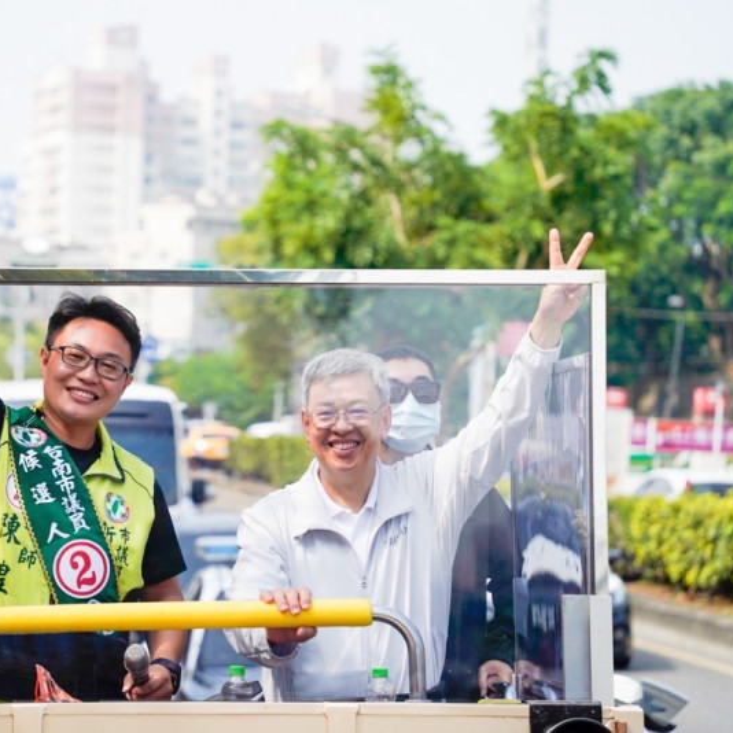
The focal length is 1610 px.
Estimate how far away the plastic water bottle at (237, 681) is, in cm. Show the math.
Edge pixels: (220, 690), (259, 690)
Physical size ≈ 9.5 cm
Size in pixels = 259 − 220 = 39 px
Depth = focal length × physical size / size in pixels = 1610 × 9.5 / 39 = 392.2 cm
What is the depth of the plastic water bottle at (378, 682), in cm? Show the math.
Edge pixels: (380, 666), (380, 701)
Physical size ≈ 8.3 cm
Size in pixels = 701 − 666 = 35 px
Depth = focal length × physical size / size in pixels = 1610 × 8.3 / 35 = 381.8 cm
